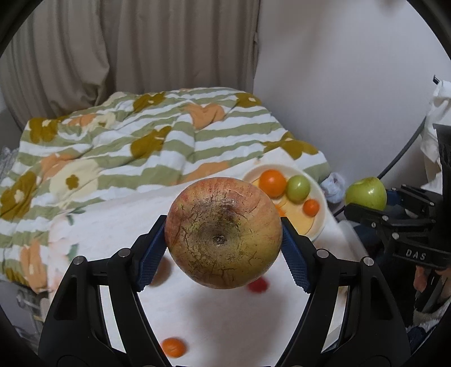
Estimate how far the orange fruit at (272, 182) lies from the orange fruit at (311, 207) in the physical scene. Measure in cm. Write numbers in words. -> ten centimetres
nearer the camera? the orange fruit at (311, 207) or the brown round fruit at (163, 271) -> the brown round fruit
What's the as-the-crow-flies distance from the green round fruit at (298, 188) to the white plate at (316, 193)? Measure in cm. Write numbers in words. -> six centimetres
